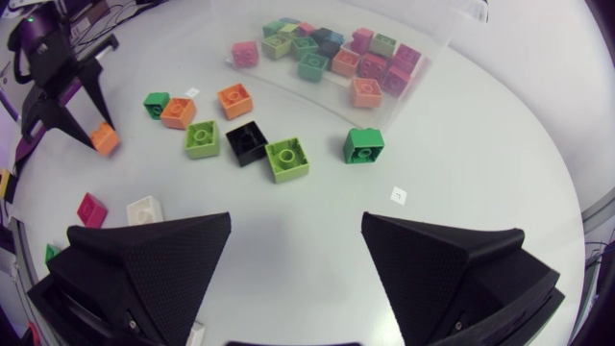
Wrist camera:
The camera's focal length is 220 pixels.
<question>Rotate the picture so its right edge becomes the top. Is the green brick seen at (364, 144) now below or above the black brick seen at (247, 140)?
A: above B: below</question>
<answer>A</answer>
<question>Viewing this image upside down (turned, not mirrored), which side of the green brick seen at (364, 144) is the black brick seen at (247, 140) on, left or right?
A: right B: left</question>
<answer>A</answer>
